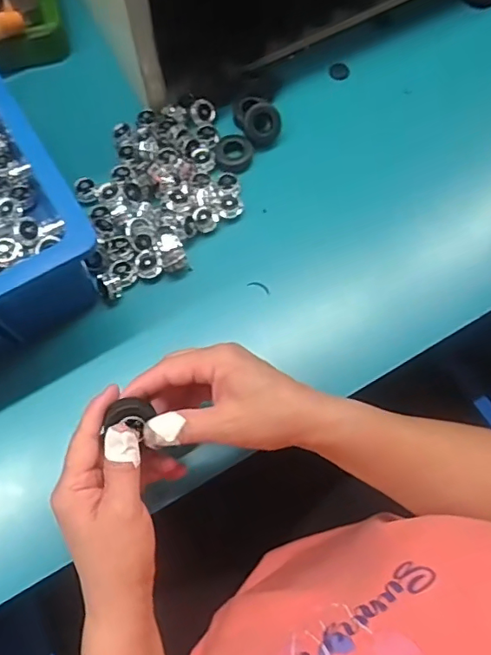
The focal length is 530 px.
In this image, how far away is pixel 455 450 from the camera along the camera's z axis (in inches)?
14.92

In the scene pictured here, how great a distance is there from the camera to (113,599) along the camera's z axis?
1.047 feet

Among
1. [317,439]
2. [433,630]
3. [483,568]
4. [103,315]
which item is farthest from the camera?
[103,315]

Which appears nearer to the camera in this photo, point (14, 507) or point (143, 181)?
point (14, 507)

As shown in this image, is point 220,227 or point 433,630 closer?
point 433,630

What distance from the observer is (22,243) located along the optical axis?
0.47 metres

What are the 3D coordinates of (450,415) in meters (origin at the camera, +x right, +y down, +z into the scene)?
(0.244, 0.106, 0.650)

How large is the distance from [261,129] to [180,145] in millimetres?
91

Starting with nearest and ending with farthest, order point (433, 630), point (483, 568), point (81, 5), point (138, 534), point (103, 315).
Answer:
1. point (433, 630)
2. point (483, 568)
3. point (138, 534)
4. point (103, 315)
5. point (81, 5)

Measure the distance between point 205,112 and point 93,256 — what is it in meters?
0.20

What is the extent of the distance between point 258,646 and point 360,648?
7.6cm

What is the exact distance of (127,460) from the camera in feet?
1.15

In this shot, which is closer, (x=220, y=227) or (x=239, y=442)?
(x=239, y=442)

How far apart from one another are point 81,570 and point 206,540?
0.23 meters

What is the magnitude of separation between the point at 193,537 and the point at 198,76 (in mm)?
497

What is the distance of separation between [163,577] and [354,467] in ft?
0.80

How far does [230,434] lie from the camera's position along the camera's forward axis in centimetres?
35.6

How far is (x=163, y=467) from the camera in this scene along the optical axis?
38.5 cm

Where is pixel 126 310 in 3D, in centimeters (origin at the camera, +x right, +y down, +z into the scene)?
(-11.2, -1.6, 49.5)

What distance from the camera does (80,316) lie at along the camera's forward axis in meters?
0.48

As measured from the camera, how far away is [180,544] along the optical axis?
0.53 metres

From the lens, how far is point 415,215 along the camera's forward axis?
2.119ft

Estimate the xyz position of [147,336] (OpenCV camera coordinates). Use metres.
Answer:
(-0.094, 0.009, 0.506)
